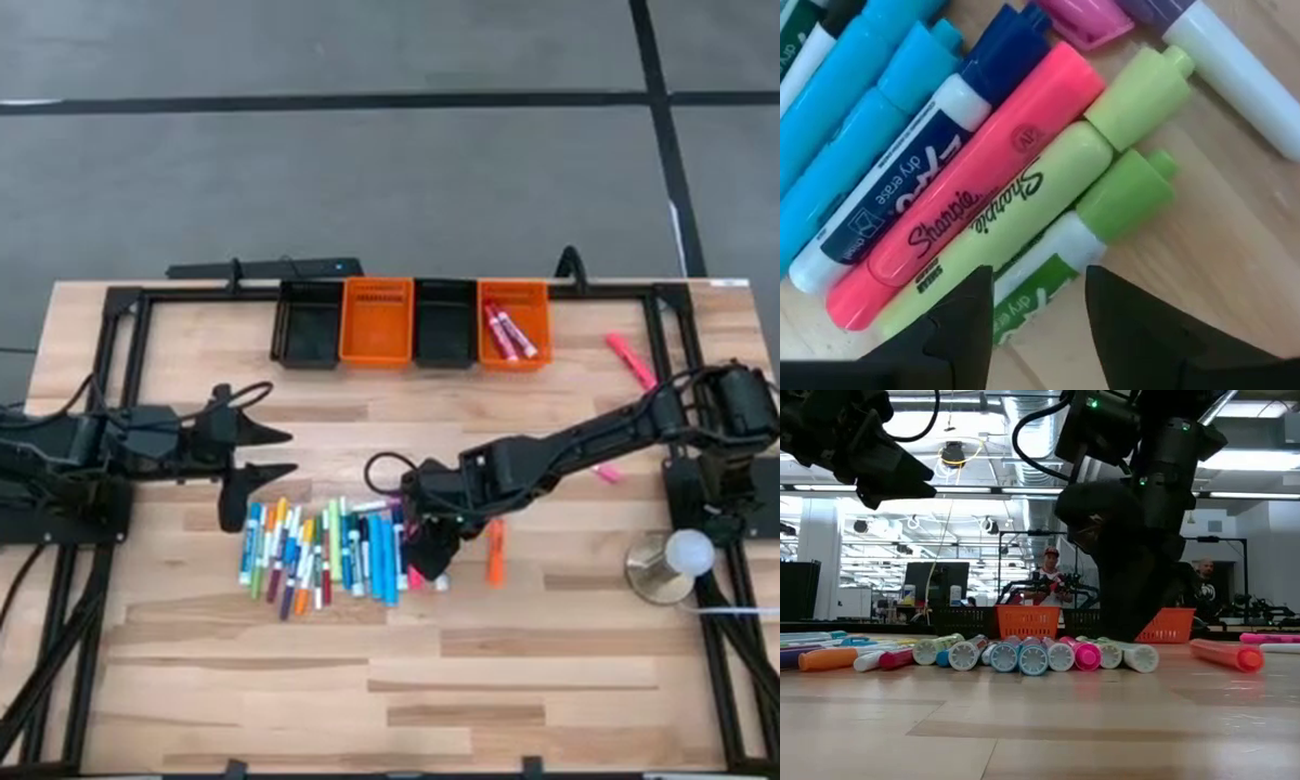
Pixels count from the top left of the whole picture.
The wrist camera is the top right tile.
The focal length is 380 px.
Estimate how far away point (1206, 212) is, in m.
0.11
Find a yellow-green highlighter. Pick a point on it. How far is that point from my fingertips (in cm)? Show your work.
Where the fingertips would meet: pixel (1040, 277), depth ≈ 10.9 cm
Yellow-green highlighter: pixel (1014, 223), depth ≈ 11.0 cm
Forward = object depth - fingertip depth = 11.0 - 10.9 = 0.1 cm
Right of the fingertips ≈ -0.7 cm
Down from the fingertips ≈ -1.5 cm
Distance = √(forward² + right² + down²) = √(0.1² + (-0.7)² + (-1.5)²) = 1.7 cm
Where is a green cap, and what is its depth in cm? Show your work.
Position in the image: (1128, 196)
Edges: (1093, 231), (1168, 155)
Span in pixels = √((1168 - 1093)² + (231 - 155)²) = 107 px
Real span ≈ 2.9 cm
Distance from the camera = focal length · real span / span in pixels = 380 · 2.9 / 107 = 10.3 cm
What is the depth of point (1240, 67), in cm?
9.5
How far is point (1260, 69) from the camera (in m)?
0.09
